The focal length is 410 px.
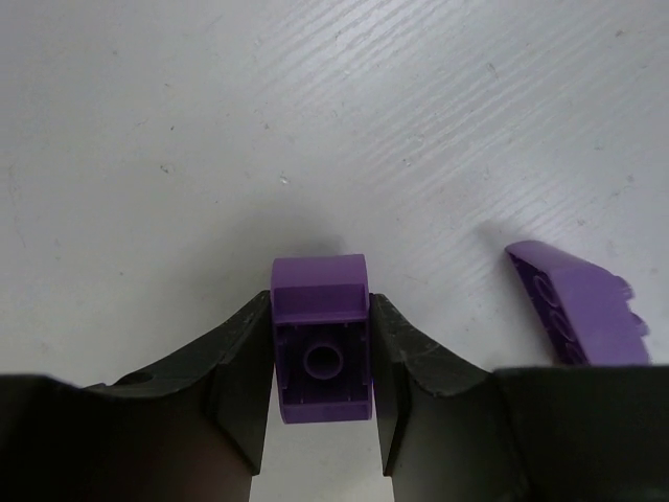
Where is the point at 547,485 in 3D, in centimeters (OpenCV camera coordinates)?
(1.5, 1.7, 3.0)

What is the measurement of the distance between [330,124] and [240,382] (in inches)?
3.64

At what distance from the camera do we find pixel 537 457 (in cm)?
3.1

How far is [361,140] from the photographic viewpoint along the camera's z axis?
0.14 meters

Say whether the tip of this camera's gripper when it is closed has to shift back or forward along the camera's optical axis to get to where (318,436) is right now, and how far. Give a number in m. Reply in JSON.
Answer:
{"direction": "forward", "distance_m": 0.028}

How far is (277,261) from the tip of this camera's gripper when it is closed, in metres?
0.02

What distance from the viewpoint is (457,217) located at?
154 millimetres

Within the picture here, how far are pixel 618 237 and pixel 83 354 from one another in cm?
21.7

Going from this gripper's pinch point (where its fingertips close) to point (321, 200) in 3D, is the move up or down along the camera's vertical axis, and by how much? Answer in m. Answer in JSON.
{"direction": "up", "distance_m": 0.037}

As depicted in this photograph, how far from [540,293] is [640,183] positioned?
5.7 centimetres

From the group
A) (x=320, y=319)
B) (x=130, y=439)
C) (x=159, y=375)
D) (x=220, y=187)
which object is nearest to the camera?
(x=130, y=439)

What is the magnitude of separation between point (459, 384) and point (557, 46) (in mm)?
129

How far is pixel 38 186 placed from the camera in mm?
145

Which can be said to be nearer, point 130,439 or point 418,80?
point 130,439

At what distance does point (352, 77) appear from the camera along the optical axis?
13.9 cm

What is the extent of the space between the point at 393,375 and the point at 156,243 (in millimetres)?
111

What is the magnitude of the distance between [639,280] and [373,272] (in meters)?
0.11

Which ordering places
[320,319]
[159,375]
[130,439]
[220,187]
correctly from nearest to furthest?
[130,439]
[159,375]
[320,319]
[220,187]

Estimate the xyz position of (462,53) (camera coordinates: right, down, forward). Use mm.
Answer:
(43, -69, 139)

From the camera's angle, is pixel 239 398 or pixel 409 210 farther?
pixel 409 210

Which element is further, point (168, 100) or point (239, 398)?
point (168, 100)

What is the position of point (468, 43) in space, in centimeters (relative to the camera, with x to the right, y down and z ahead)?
(4.5, -7.3, 13.8)

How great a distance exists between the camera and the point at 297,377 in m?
0.14

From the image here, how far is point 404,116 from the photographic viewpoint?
0.14 meters

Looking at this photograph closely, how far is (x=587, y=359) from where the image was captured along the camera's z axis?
0.14 m

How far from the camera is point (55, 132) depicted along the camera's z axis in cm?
14.0

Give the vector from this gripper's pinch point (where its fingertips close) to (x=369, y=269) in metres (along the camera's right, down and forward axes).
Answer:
(0.018, -0.011, 0.008)
